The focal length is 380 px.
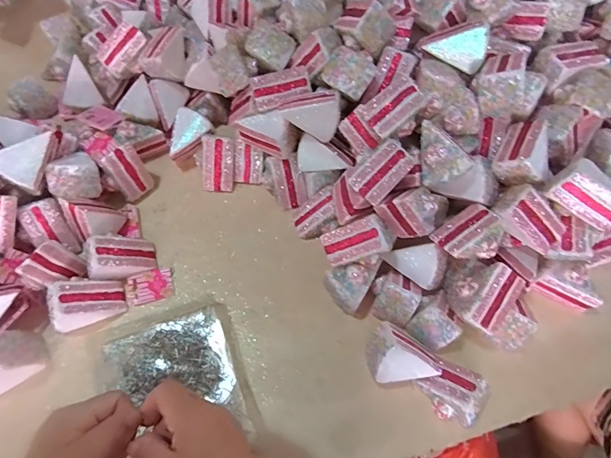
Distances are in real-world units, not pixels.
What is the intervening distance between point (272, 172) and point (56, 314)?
372mm

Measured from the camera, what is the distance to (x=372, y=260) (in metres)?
0.529

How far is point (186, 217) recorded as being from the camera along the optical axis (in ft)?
2.137

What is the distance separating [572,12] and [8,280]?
0.937 m

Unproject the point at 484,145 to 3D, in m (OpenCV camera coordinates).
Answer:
(0.283, -0.132, 0.593)

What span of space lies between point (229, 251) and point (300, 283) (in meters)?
0.133

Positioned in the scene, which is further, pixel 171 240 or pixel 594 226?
pixel 171 240

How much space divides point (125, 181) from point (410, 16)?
1.710 feet

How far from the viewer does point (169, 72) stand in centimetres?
68.0

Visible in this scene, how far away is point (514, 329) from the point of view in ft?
1.727

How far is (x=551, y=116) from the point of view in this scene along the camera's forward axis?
553mm

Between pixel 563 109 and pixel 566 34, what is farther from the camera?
pixel 566 34

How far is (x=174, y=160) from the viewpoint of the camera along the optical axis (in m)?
0.669

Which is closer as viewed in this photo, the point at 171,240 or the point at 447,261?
the point at 447,261

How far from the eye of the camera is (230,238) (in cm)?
64.0

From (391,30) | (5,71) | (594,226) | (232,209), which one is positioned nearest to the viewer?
(594,226)

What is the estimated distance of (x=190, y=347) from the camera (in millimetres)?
543

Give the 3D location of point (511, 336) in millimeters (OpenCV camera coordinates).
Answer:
(291, 153, 531)

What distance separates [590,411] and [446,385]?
1.679 ft

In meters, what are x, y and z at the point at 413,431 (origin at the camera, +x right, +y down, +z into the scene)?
(0.146, 0.273, 0.507)

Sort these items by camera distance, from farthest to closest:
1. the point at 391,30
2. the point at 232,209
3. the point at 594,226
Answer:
the point at 232,209 → the point at 391,30 → the point at 594,226

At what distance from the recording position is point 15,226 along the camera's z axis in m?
0.561

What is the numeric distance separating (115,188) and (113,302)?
189 mm
